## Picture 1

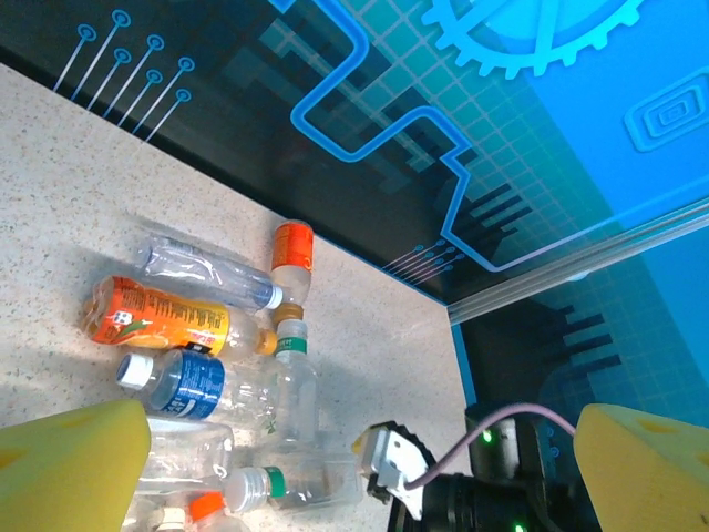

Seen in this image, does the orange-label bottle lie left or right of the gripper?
left

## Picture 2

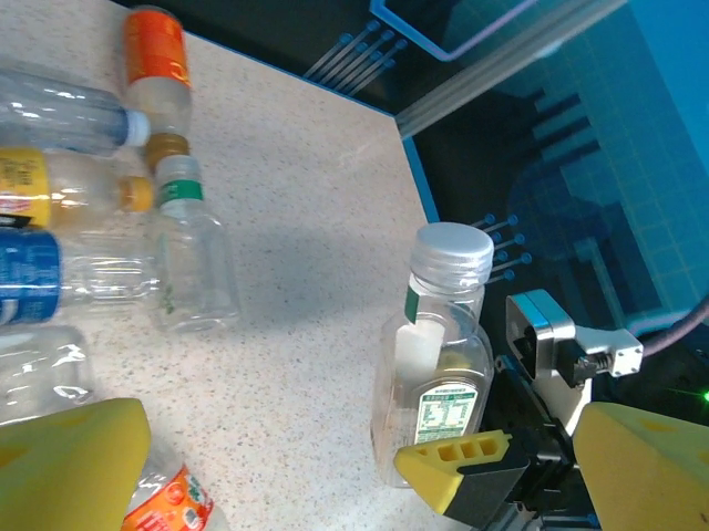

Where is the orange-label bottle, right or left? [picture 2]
left

